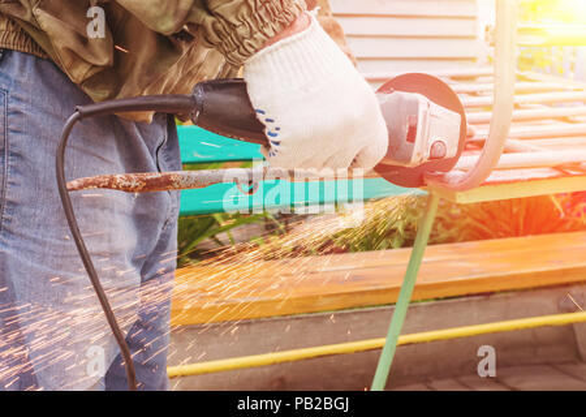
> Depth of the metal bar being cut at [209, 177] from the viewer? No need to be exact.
1002 millimeters
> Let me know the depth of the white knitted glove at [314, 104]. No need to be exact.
847 millimeters
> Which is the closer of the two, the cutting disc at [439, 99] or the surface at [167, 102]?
the surface at [167, 102]
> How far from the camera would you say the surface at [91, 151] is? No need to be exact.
984 millimeters
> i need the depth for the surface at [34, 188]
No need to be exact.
947 millimeters
